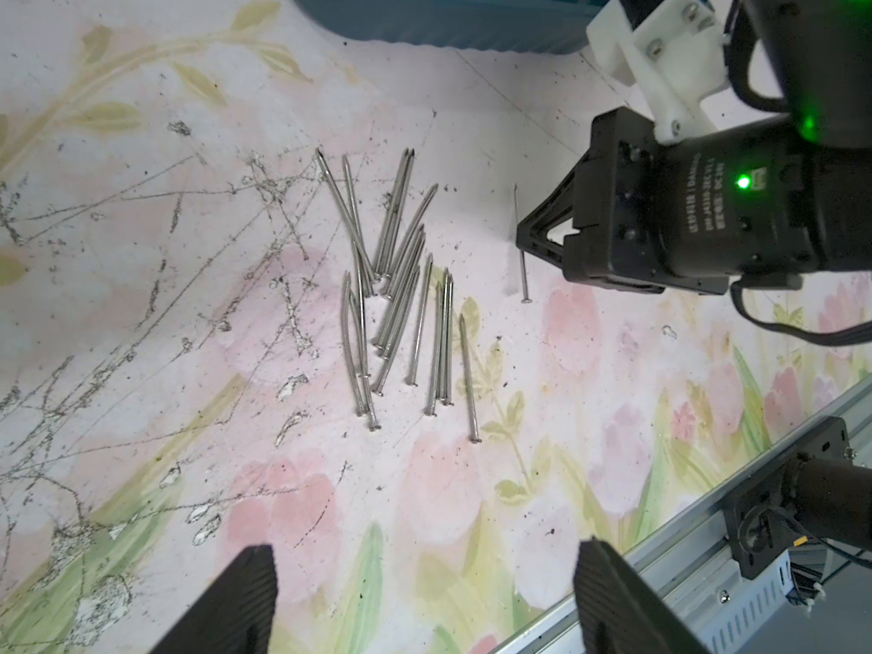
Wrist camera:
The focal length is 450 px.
1. Robot, how far forward along the approach axis is the nail at column 476, row 437 from your fingertips?
0.156 m.
2. Sideways distance, fingertips to the nail at column 476, row 437?
Right: 0.032 m.
